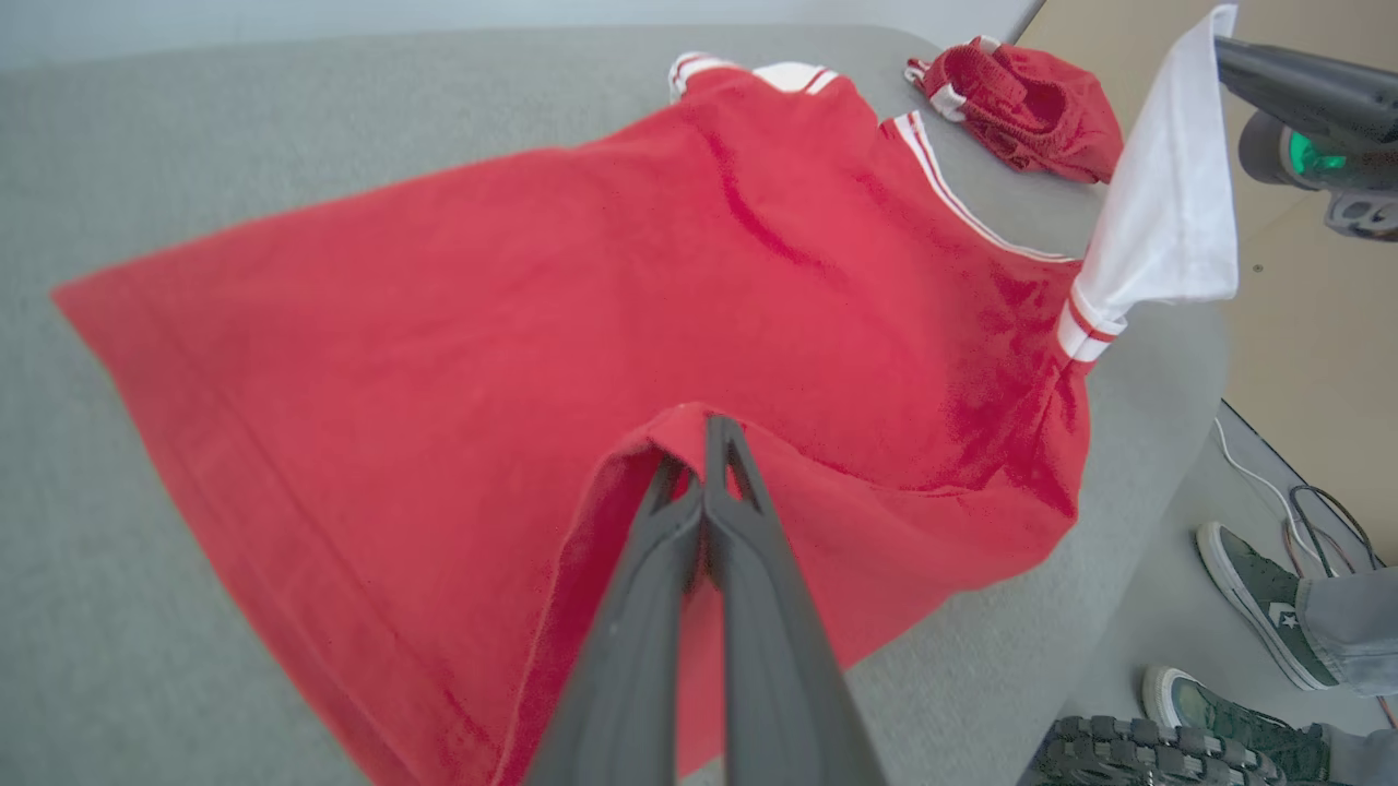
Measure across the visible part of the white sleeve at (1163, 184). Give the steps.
True size ≈ 4.5 cm
Edges: (1116, 167), (1234, 211)
Apparent size = √((1234 - 1116)² + (211 - 167)²) = 126 px
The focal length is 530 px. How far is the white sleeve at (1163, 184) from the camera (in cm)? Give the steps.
Depth = focal length × true size / apparent size = 530 × 4.5 / 126 = 18.9 cm
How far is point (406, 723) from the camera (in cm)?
12.7
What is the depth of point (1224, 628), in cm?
72.3
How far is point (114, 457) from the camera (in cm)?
13.0
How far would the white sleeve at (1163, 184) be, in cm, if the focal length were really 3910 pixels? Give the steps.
Depth = focal length × true size / apparent size = 3910 × 4.5 / 126 = 139.6 cm
